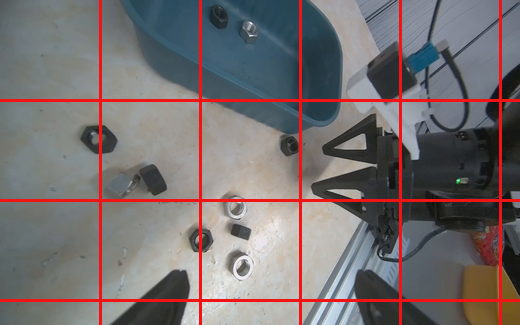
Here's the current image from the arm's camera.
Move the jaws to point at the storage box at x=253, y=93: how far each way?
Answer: 12 mm left, then 72 mm up
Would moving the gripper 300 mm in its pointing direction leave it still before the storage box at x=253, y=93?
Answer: No
